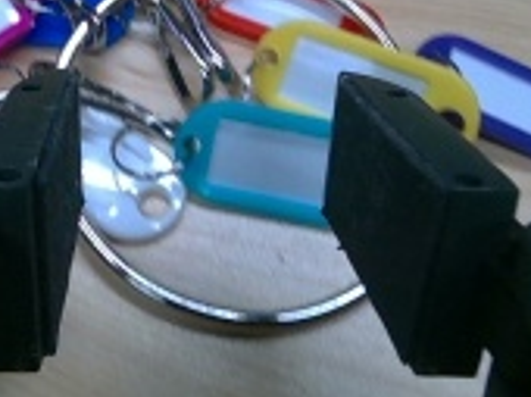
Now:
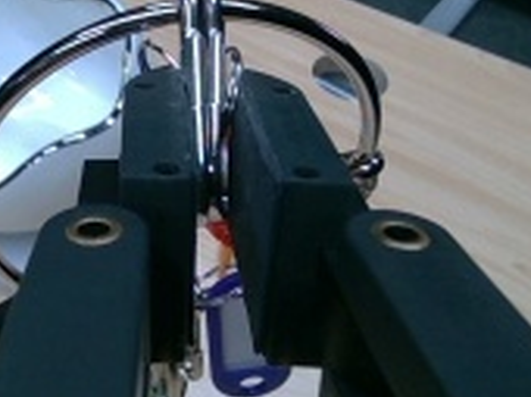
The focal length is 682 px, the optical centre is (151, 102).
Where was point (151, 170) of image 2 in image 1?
on the gripper
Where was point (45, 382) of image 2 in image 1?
on the gripper
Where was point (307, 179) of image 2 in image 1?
on the gripper
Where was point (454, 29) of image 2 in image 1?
out of view
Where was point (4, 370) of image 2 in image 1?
on the gripper
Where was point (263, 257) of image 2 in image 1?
on the gripper
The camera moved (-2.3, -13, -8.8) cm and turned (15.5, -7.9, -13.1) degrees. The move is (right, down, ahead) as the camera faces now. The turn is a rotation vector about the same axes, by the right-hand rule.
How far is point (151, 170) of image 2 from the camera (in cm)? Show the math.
In image 1: it moves with the camera, so can't triangulate
Depth by eye ≈ 8.0 cm
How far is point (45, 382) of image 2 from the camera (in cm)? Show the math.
In image 1: it moves with the camera, so can't triangulate
Depth by eye ≈ 5.2 cm
